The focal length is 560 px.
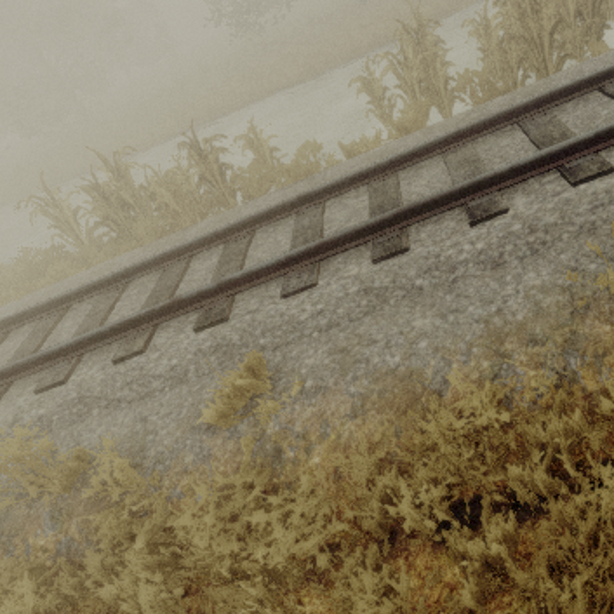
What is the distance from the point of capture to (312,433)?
4.34m

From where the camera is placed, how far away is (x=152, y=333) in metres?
6.37

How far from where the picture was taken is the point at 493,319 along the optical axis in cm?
415

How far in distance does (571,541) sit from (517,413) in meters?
1.19

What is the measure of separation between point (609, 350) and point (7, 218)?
23587 millimetres

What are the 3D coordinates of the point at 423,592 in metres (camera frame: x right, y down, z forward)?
(0.73, 1.73, 3.40)

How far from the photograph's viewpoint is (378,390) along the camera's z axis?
426 cm

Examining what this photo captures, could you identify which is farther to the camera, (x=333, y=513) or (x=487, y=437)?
(x=333, y=513)

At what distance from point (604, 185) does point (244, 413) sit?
367 centimetres

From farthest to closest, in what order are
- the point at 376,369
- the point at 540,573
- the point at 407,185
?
the point at 407,185 → the point at 376,369 → the point at 540,573

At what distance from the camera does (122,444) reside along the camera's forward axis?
5.27 m

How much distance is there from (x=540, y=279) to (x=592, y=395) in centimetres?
105

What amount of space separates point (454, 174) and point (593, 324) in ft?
9.11

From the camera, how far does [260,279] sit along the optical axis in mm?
6063

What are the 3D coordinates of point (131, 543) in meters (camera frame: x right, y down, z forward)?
(-1.27, 1.76, 4.50)

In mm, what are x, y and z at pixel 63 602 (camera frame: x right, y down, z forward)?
(-1809, 2250, 4693)

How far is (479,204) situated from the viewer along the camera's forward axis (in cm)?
518

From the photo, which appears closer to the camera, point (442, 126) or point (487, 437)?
point (487, 437)

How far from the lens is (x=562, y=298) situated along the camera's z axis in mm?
3951

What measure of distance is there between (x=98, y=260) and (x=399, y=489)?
8.88 m

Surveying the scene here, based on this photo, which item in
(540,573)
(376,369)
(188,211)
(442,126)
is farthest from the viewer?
(188,211)

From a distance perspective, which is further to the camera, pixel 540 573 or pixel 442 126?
pixel 442 126

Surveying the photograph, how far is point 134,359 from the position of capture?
20.2 feet
